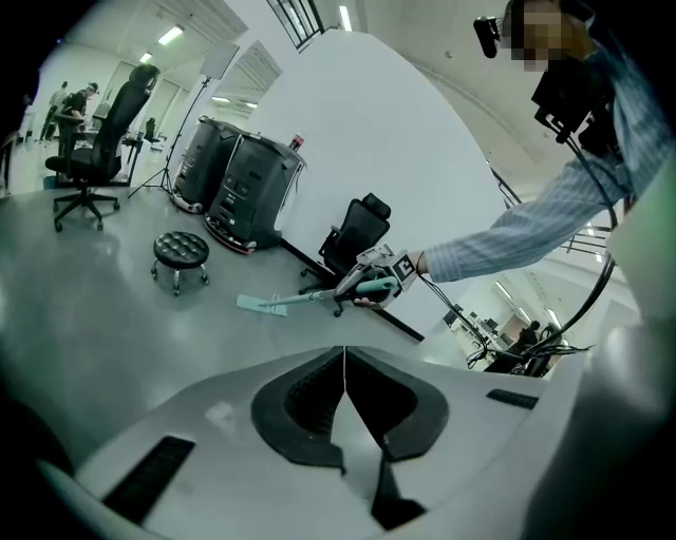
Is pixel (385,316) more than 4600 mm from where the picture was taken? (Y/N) N
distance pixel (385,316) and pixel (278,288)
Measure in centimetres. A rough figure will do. 149
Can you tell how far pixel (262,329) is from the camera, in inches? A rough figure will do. 37
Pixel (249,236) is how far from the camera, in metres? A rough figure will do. 1.43
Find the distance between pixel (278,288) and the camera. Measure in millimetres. 1395
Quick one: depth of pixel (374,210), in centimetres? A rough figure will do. 177
